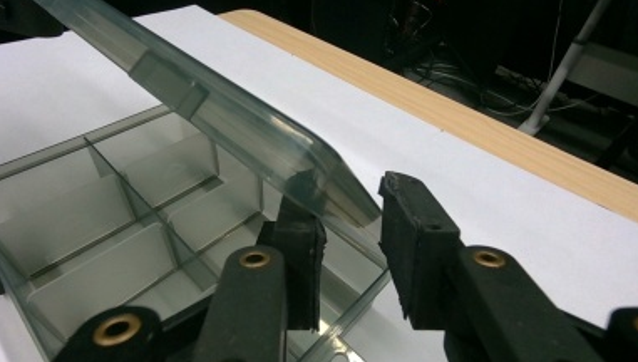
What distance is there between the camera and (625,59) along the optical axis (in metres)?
1.227

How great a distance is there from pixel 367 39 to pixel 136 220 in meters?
1.465

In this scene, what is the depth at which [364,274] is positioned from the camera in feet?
0.647

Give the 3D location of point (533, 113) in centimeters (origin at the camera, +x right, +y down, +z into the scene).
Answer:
(88.0, -27.8, 148.0)

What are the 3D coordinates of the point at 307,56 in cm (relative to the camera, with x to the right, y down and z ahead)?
(-1.5, -16.2, 47.3)

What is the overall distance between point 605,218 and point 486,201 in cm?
8.8

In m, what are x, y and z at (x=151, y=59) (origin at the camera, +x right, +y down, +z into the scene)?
(-0.038, -0.027, 0.082)

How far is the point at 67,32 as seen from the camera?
1.380 feet

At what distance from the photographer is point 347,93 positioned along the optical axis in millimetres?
374

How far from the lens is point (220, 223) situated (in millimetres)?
222

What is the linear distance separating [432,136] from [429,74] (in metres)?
1.618

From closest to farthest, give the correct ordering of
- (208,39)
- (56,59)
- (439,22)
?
(56,59) < (208,39) < (439,22)

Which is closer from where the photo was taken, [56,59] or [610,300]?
[610,300]

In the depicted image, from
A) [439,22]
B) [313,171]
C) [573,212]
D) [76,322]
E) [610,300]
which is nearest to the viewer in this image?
[313,171]

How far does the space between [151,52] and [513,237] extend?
0.250 meters

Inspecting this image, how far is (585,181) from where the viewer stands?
0.335 metres

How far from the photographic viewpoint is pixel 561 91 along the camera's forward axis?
1616 mm

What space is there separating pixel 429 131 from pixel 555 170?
0.129m

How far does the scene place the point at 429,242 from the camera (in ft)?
0.213

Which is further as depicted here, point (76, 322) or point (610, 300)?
point (610, 300)

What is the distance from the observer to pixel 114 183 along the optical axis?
0.679 ft

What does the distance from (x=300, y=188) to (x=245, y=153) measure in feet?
0.044

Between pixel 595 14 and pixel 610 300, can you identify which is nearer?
pixel 610 300
